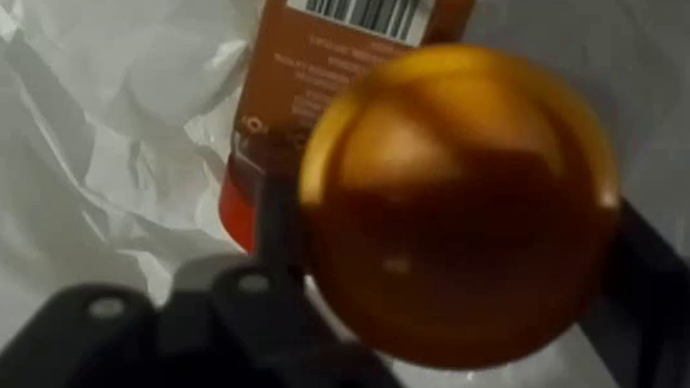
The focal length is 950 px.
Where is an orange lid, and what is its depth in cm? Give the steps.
Pixel: (457, 177)
Endpoints: (417, 362), (493, 51)
Size in pixels = √((493 - 417)² + (362 - 51)²) = 320 px
True size ≈ 4.9 cm
Depth = focal length · true size / size in pixels = 950 · 4.9 / 320 = 14.5 cm
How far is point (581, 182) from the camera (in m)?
0.15
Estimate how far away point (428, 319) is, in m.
0.15
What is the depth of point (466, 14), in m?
0.19
